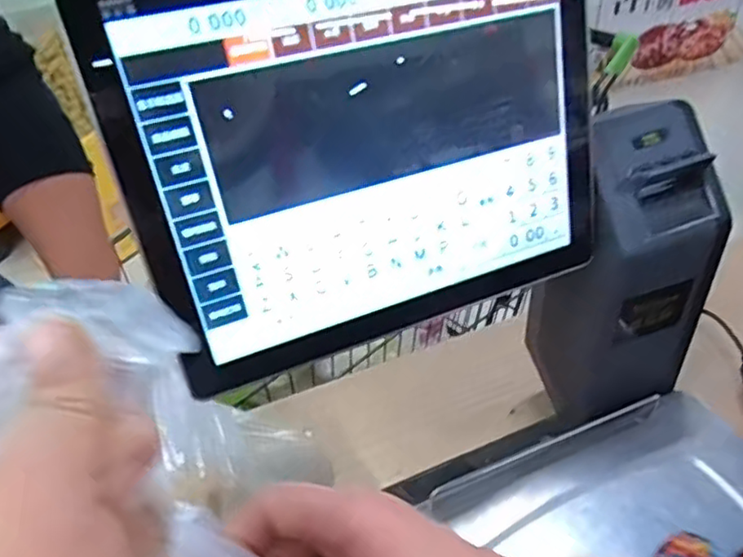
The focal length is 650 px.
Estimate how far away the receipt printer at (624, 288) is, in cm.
63.5
